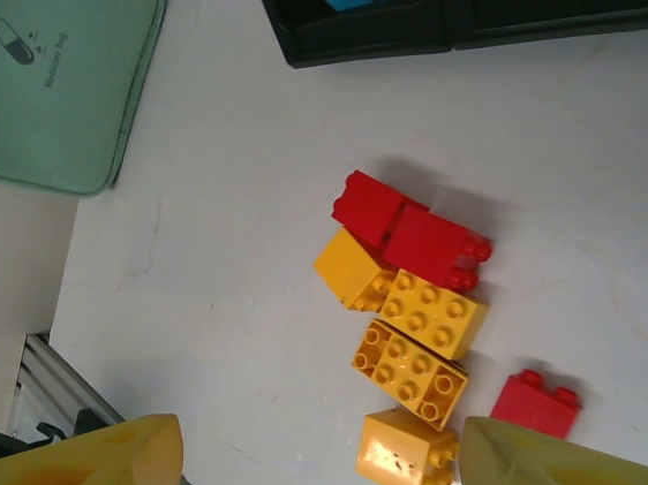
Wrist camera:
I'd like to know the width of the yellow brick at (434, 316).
3.0 centimeters.

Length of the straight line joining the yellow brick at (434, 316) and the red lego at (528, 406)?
6.0 centimeters.

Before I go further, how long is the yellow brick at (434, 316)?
5.0 centimeters.

